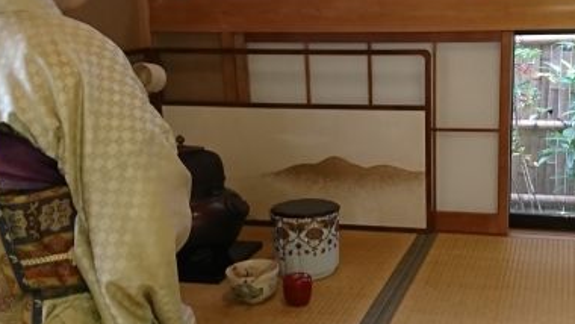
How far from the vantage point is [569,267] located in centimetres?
254

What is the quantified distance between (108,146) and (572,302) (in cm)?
152

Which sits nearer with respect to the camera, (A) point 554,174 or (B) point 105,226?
(B) point 105,226

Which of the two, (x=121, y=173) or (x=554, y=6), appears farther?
(x=554, y=6)

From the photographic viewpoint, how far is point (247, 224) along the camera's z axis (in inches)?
128

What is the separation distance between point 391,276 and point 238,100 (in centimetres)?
118

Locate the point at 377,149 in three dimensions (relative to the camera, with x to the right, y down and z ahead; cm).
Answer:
(38, -5, 306)

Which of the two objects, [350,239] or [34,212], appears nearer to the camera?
[34,212]

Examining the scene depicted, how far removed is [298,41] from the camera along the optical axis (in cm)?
323

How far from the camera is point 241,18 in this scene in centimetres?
312

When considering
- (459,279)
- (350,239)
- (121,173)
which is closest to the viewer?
(121,173)

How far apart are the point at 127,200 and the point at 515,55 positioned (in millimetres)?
2052

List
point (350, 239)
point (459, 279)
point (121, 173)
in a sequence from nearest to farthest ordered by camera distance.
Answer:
point (121, 173)
point (459, 279)
point (350, 239)

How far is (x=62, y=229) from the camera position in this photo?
1544mm

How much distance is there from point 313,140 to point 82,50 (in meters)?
1.69

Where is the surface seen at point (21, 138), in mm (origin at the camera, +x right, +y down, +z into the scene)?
(-501, -44, 1506)

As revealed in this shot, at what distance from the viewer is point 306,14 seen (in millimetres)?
3015

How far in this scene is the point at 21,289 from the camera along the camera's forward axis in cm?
155

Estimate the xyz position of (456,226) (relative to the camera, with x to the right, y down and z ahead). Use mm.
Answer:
(714, 272, 3061)

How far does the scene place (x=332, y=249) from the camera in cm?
257

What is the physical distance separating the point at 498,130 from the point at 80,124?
74.9 inches

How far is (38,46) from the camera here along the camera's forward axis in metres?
1.52

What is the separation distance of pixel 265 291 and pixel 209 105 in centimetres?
113
